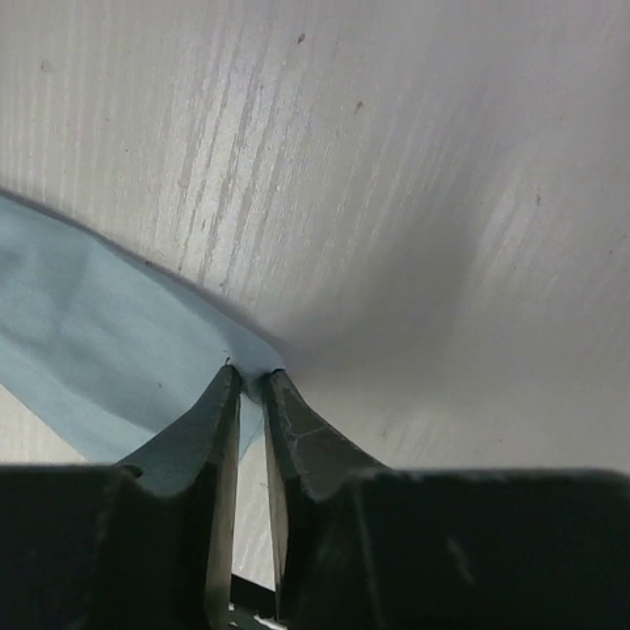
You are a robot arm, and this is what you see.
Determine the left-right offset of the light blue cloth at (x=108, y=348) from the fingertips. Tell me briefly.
46 millimeters left.
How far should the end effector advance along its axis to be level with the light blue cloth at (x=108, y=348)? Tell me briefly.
14 millimeters ahead.
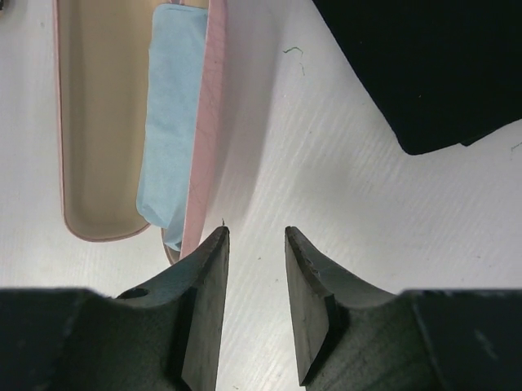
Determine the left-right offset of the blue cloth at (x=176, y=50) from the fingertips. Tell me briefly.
46 millimeters left.
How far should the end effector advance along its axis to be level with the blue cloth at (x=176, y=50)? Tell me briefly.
99 millimeters ahead.
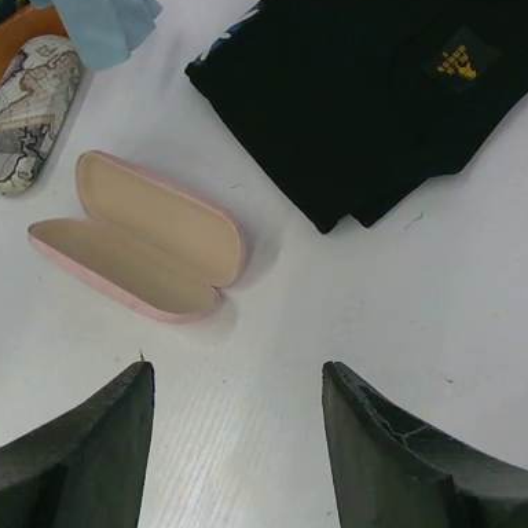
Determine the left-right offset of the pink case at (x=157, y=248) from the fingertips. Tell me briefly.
64 millimeters left.
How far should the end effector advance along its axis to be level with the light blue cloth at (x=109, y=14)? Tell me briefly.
299 millimeters ahead.
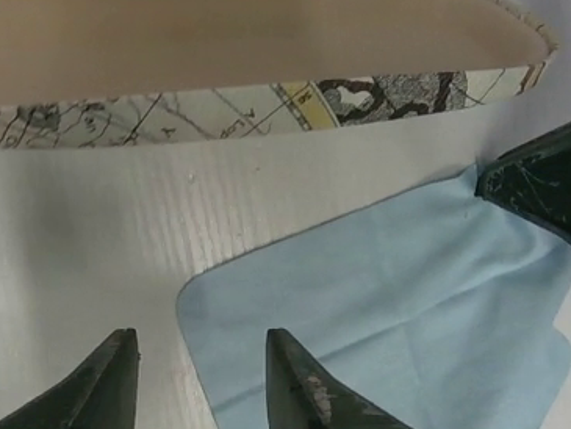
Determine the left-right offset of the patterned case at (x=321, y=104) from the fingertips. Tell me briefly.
26 millimeters right.
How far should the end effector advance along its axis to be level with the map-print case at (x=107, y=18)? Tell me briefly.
57 millimeters ahead.
